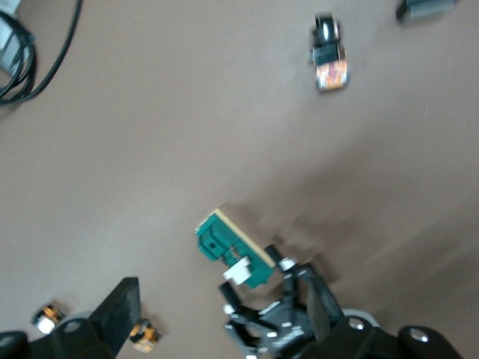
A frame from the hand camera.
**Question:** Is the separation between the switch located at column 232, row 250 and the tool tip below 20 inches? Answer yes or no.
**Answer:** Yes.

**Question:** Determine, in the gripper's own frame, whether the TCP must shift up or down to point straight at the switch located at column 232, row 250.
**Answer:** Down.

